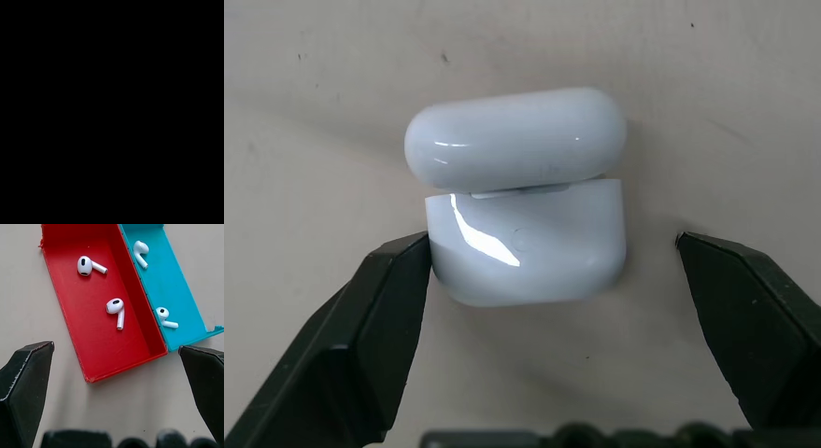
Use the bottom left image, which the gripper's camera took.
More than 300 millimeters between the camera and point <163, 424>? nope
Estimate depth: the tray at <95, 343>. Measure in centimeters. 19.7 centimeters
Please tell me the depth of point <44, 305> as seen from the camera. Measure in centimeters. 19.6 centimeters
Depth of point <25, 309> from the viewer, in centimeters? 19.1 centimeters
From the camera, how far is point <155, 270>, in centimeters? 23.3 centimeters
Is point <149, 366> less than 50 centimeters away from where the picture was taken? yep
